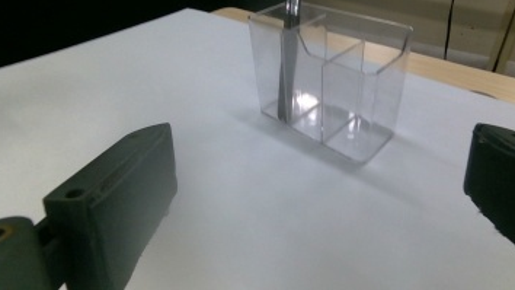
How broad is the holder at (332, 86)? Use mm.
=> 133mm.
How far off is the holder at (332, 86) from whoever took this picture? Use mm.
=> 241mm.
